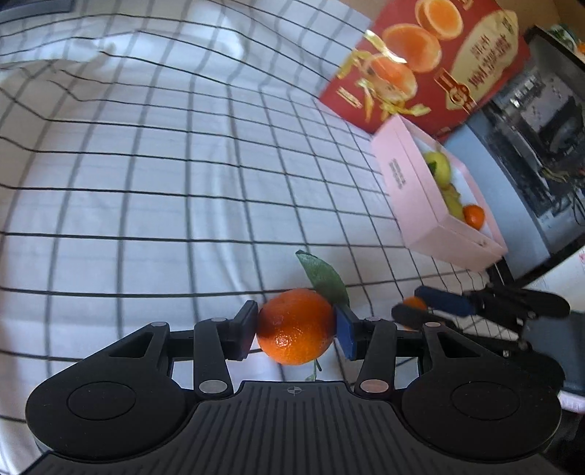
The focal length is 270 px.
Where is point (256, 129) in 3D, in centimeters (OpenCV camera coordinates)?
(-4.0, -12.0, 27.5)

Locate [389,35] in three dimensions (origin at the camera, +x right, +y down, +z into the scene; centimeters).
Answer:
(13.5, -29.1, 28.8)

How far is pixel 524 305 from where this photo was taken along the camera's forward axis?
6.33 inches

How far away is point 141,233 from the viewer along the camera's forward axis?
161 millimetres

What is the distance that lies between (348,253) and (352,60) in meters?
0.294

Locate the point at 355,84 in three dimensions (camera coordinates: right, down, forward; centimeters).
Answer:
(9.3, -23.7, 35.8)

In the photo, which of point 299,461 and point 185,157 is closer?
point 299,461

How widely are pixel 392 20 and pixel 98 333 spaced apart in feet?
1.505

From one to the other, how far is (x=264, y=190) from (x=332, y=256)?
8.2 cm

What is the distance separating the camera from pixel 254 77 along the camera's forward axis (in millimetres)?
312

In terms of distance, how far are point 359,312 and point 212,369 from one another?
16.5 centimetres

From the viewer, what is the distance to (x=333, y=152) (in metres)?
0.324

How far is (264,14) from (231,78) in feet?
0.412

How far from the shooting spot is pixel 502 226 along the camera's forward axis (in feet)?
1.233

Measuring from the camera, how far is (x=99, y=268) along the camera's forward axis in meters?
0.135

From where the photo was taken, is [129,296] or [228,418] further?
[129,296]

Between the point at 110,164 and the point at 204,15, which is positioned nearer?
the point at 110,164

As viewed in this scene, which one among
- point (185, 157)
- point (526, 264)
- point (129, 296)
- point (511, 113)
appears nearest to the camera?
point (129, 296)

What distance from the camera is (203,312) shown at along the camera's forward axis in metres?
0.156

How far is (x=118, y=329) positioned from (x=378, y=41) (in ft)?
1.435

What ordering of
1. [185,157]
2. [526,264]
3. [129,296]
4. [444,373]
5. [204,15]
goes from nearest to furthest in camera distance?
[444,373]
[129,296]
[185,157]
[204,15]
[526,264]

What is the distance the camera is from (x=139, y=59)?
219 millimetres

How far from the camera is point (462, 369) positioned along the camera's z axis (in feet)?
0.198
